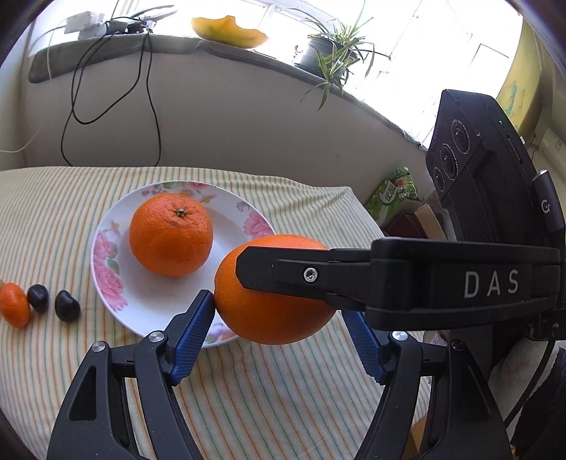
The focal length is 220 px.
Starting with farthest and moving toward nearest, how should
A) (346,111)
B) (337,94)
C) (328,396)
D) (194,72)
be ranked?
(346,111) > (337,94) > (194,72) > (328,396)

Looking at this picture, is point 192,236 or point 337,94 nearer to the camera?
point 192,236

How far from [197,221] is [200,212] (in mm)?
11

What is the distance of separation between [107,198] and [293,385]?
280 mm

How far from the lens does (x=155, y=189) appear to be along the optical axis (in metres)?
0.200

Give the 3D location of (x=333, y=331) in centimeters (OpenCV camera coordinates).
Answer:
(5.7, 9.9, 20.3)

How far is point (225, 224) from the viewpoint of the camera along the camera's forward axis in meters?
0.228

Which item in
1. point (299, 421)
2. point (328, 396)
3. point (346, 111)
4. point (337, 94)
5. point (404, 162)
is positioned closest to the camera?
point (299, 421)

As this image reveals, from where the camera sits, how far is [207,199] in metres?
0.230

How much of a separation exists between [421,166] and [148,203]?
0.942 meters

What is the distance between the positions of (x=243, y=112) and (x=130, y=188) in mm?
307

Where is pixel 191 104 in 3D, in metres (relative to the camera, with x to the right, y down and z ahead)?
(-0.179, -0.268, 0.363)

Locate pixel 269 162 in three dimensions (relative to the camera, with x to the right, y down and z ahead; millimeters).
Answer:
(-24, -189, 545)

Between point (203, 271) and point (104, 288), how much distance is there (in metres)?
0.095

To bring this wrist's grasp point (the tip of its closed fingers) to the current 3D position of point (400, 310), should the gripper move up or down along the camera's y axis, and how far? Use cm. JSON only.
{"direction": "up", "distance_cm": 1.8}

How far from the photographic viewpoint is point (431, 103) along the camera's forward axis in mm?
1286

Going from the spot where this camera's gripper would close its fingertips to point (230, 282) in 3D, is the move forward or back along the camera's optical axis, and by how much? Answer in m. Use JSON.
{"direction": "back", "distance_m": 0.029}

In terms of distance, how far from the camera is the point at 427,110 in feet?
4.426

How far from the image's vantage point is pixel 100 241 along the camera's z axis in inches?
5.36

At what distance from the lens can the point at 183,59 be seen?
0.281m

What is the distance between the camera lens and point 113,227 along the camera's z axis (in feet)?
0.507

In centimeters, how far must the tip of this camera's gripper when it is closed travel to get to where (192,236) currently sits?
7.7

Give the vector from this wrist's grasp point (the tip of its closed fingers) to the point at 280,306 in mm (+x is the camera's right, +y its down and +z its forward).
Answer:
(1, -3, -38)

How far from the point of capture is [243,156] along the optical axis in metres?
0.510

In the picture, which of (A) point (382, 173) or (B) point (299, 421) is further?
(A) point (382, 173)

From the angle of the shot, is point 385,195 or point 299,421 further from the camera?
point 385,195

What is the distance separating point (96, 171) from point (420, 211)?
2.826ft
